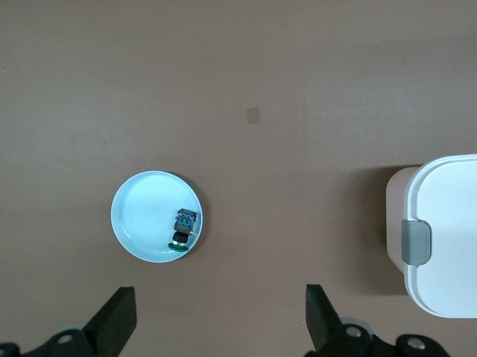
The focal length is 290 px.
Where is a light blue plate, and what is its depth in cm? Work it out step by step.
Position in the image: (147, 201)
Edges: (111, 216), (202, 216)
Size in the image = 202 − 111 = 91 px
Actual size ≈ 18.3 cm
Depth = focal length × actual size ÷ size in the image = 290 × 18.3 ÷ 91 = 58.3 cm
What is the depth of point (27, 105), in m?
0.579
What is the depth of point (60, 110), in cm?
57.6
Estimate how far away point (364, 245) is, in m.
0.561
